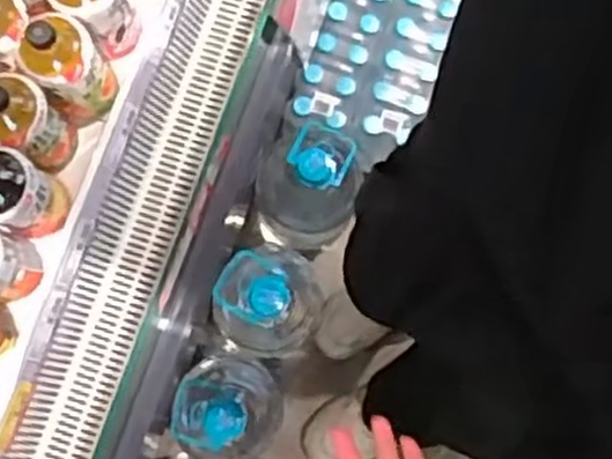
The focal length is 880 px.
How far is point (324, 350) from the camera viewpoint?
61.69 inches

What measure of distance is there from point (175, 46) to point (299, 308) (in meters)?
0.524

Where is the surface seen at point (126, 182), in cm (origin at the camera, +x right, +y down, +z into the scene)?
(-25.3, -6.8, 124.0)

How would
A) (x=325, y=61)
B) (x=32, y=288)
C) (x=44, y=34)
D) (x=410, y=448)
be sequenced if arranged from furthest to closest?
(x=325, y=61), (x=32, y=288), (x=44, y=34), (x=410, y=448)

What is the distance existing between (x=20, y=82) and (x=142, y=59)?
0.731 feet

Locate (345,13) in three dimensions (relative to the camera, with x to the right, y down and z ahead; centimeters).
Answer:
(6.6, -36.9, 148.3)

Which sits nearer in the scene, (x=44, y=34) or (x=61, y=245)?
(x=44, y=34)

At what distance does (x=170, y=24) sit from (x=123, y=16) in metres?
0.136

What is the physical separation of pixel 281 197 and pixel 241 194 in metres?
0.070

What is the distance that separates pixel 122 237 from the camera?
49.30 inches

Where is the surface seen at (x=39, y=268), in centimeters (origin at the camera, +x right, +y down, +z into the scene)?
(-34.7, 5.0, 115.7)

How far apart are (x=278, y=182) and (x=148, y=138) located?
0.335 meters

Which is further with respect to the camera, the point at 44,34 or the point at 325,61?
the point at 325,61

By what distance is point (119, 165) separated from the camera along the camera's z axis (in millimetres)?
1225

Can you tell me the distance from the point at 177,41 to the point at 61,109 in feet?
0.752

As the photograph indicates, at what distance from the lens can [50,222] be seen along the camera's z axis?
114.7 cm

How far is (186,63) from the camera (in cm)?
129.3

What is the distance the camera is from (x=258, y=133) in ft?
4.964

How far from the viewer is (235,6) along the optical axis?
130.6 centimetres

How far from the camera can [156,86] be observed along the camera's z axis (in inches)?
49.23

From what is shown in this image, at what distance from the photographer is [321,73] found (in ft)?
4.819

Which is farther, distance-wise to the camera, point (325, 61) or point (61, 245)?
point (325, 61)

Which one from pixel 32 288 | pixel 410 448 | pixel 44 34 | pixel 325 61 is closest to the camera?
pixel 410 448
